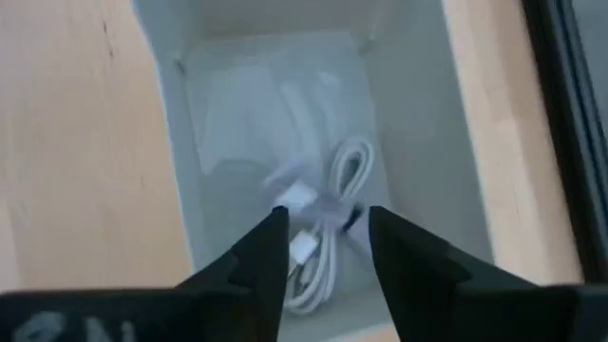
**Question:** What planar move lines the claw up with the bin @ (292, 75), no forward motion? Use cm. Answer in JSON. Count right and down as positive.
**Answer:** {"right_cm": -1.8, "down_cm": -4.3}

